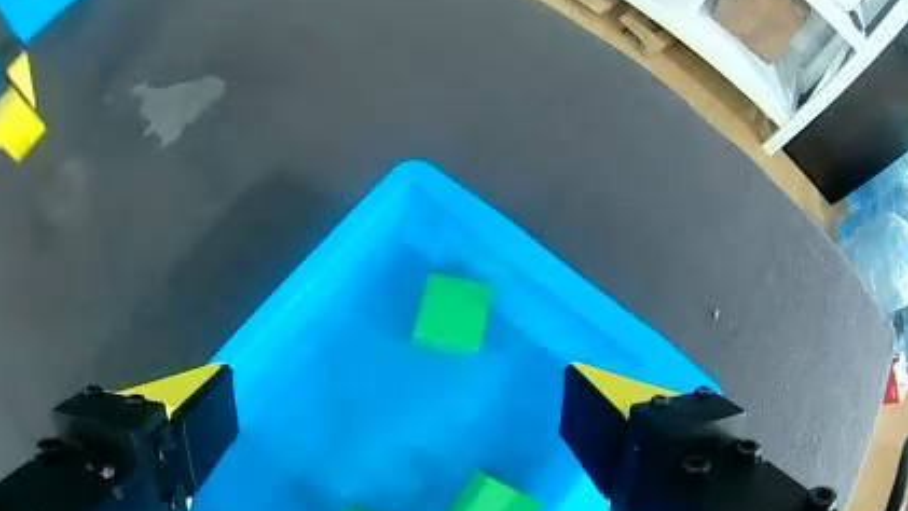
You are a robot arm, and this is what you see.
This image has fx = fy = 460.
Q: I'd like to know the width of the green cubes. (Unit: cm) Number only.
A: 3.1
